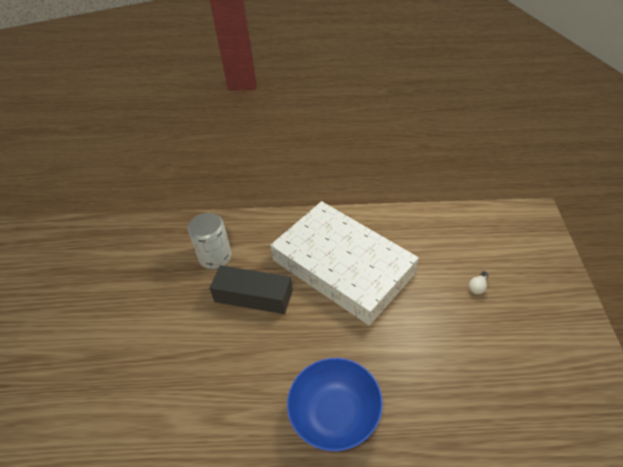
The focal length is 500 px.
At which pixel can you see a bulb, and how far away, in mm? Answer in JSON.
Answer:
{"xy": [479, 283], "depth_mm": 1004}

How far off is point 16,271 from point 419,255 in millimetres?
896

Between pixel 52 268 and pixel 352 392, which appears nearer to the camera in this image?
pixel 352 392

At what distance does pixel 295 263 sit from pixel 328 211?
160 mm

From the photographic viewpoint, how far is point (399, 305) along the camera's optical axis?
1.02m

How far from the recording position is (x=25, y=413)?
3.014ft

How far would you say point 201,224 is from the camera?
3.457 ft

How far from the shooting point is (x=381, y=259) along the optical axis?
3.400ft

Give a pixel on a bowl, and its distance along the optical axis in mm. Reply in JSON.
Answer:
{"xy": [334, 404], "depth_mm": 888}

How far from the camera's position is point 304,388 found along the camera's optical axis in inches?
35.12

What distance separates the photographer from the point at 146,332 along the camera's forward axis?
101.6cm

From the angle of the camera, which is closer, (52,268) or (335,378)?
(335,378)

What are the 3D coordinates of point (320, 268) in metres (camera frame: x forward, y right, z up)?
(1.030, 0.020, -0.072)

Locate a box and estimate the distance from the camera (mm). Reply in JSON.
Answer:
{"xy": [345, 261], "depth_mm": 1038}

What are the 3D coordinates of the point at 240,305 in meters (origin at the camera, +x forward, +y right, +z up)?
(1.036, -0.145, -0.148)

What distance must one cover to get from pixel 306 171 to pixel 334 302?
1502 millimetres

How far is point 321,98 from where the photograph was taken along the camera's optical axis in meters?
2.88

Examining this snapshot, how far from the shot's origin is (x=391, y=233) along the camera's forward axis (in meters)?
1.16

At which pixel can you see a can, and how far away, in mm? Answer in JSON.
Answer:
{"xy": [209, 240], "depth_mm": 1040}

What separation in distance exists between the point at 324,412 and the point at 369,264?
0.31 metres
